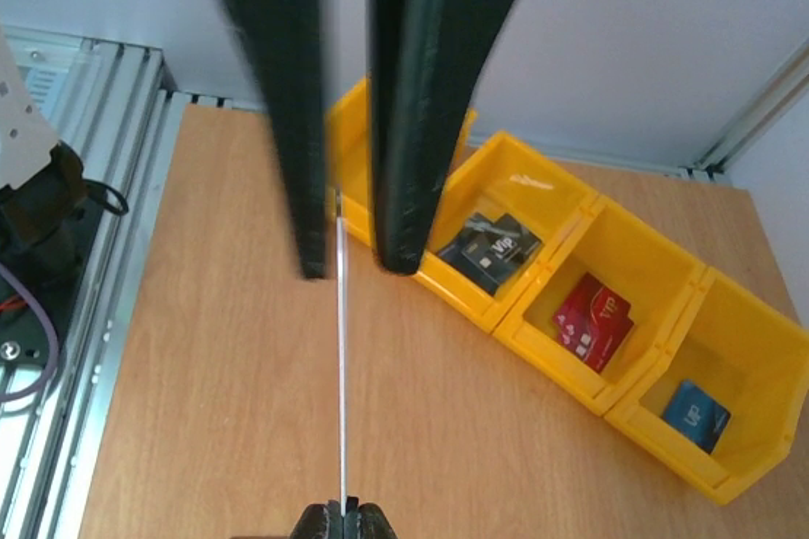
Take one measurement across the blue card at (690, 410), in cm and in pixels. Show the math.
Actual size ≈ 5.2 cm
Opposite edges: (673, 398), (720, 433)
Size in pixels = sqrt((720 - 673)^2 + (433 - 398)^2) = 59 px
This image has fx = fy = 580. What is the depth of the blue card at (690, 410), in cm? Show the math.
Distance from the camera = focal length * actual size / size in pixels = 580 * 5.2 / 59 = 51.1 cm
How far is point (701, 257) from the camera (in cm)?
64.8
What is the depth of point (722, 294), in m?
0.536
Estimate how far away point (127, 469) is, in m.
0.446
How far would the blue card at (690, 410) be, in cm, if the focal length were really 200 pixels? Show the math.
Distance from the camera = focal length * actual size / size in pixels = 200 * 5.2 / 59 = 17.6 cm
